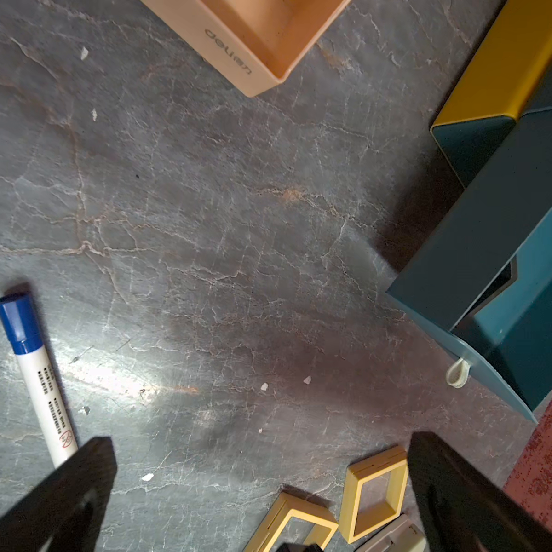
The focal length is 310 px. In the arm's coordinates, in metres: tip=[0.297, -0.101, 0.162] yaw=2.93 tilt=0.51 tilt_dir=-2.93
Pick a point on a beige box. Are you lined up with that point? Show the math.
Beige box: pixel (282, 31)
Where the gripper would land: (167, 296)
Gap right in the image ~ 0.088 m
Gap up in the image ~ 0.166 m
Image right, in the arm's axes = (cos(yaw), sin(yaw)) = (cos(2.93), sin(2.93)) = (-0.978, 0.210)
Image up, in the arm's axes = (-sin(yaw), cos(yaw)) = (-0.210, -0.978)
Move = gap right * image right + gap up * image up = 0.088 * (-0.978, 0.210) + 0.166 * (-0.210, -0.978) = (-0.121, -0.144) m
New position = tip + move = (0.297, -0.101) + (-0.121, -0.144) = (0.176, -0.245) m
Length of the move = sqrt((-0.121)**2 + (-0.144)**2) = 0.188 m
Lined up (within 0.02 m)? 0.188 >= 0.02, so no
